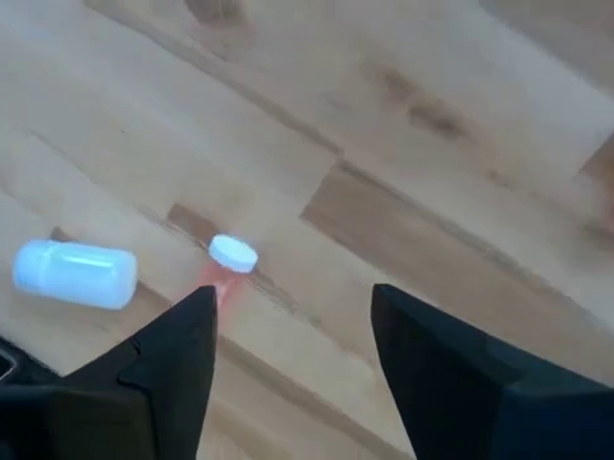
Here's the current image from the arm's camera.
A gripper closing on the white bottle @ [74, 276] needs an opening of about 34 mm.
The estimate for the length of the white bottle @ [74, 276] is 67 mm.
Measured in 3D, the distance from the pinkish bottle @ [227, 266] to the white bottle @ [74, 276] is 83 mm.
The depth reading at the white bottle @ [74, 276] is 226 mm.
